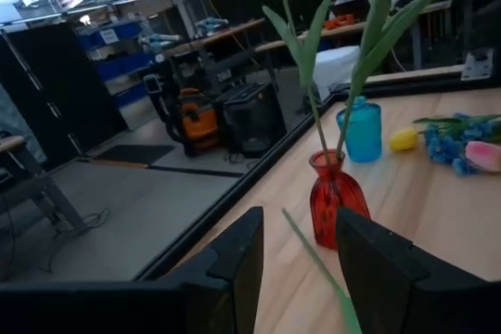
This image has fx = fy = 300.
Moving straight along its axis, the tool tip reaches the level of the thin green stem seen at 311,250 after 0.205 m.
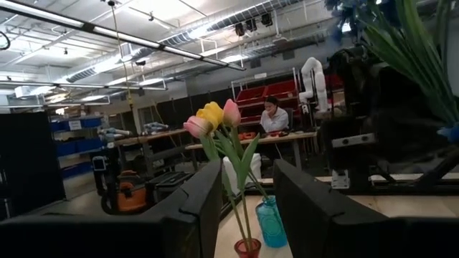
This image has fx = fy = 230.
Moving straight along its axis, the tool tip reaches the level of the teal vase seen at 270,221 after 0.291 m.
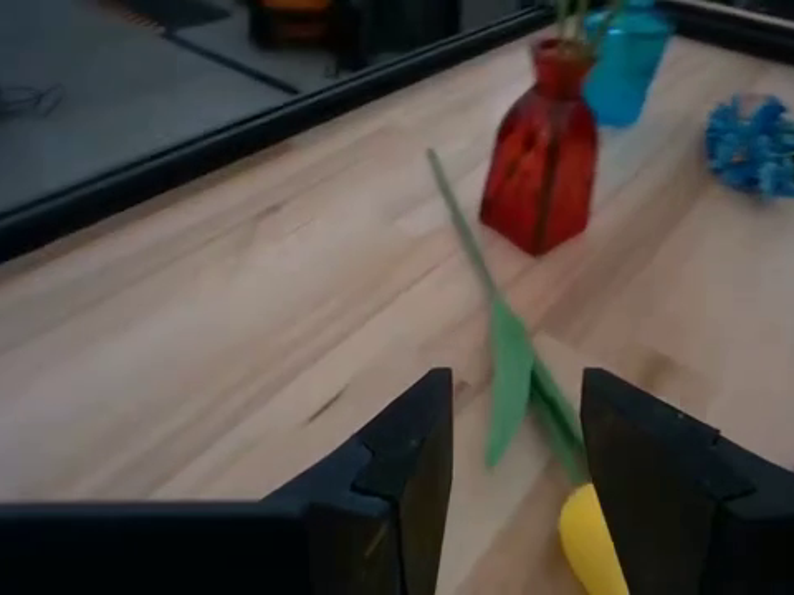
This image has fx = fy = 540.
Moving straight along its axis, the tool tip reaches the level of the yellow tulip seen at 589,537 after 0.045 m.
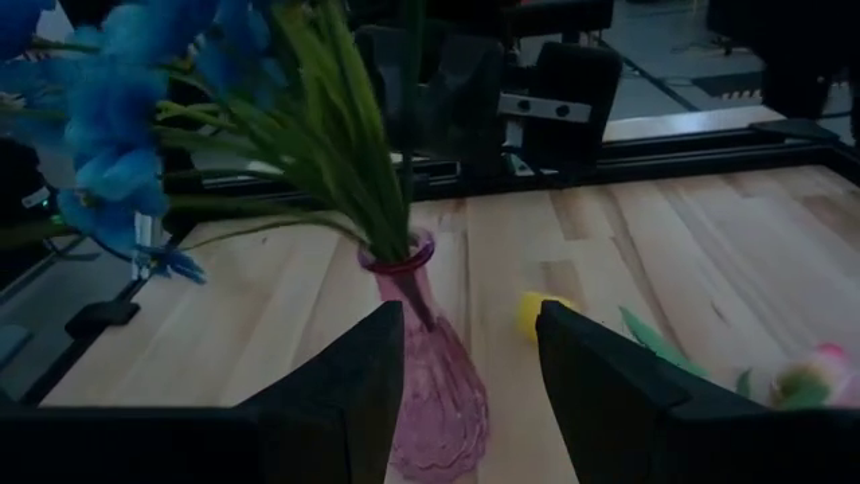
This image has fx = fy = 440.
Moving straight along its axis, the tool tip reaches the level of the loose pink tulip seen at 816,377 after 0.109 m.
